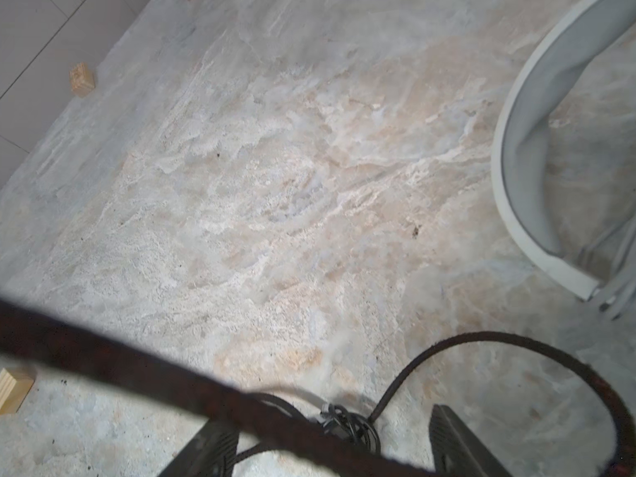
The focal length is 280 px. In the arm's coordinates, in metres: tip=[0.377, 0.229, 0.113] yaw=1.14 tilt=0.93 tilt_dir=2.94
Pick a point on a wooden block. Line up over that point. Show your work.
Wooden block: at (10, 387)
Where the gripper would land: (372, 412)
Gap right in the image ≈ -0.337 m
Gap up in the image ≈ 0.019 m
Image right, in the arm's axes = (cos(yaw), sin(yaw)) = (cos(1.14), sin(1.14)) = (0.418, 0.909)
Image up, in the arm's axes = (-sin(yaw), cos(yaw)) = (-0.909, 0.418)
Move = gap right · image right + gap up · image up = -0.337 · (0.418, 0.909) + 0.019 · (-0.909, 0.418) = (-0.158, -0.298) m
Goal = tip + move = (0.377, 0.229) + (-0.158, -0.298) = (0.219, -0.069) m
Length of the move = √((-0.158)² + (-0.298)²) = 0.337 m
Lined up to begin with (within 0.02 m)? 0.337 ≥ 0.02, so no
